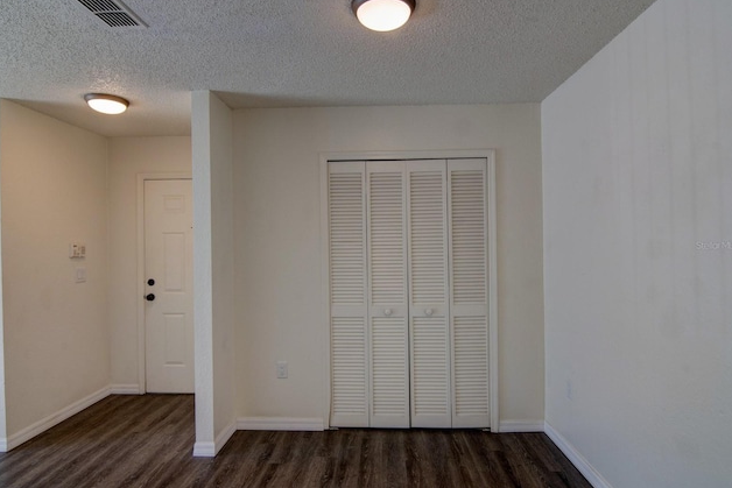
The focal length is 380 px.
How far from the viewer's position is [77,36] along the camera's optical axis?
1.94m

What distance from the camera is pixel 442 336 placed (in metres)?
2.92

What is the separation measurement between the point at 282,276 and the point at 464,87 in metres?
1.92

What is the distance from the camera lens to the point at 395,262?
9.67ft

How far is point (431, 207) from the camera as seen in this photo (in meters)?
2.93

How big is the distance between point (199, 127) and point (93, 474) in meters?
2.34

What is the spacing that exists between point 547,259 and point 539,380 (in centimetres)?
93

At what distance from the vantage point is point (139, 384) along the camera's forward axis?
3.69 m

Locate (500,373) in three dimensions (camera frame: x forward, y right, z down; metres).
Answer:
(2.87, 1.03, 0.99)

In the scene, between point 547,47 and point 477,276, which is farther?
point 477,276

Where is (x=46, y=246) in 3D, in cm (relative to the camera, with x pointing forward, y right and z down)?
(301, -255, 2)

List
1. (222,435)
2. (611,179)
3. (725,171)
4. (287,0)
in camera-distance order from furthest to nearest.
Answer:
(222,435)
(611,179)
(287,0)
(725,171)

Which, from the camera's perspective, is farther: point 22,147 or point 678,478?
point 22,147

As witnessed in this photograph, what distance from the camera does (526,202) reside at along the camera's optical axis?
2.89m

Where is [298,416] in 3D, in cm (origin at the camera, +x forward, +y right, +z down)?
(293, -52, 134)

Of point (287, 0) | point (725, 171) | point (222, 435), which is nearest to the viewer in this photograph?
point (725, 171)

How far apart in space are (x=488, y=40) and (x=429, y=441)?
262 cm

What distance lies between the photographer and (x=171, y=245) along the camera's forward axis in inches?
147

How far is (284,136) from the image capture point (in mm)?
2981

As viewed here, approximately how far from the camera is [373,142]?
116 inches

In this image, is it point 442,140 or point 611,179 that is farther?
point 442,140

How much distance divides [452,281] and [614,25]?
182 centimetres

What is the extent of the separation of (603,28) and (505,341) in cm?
208
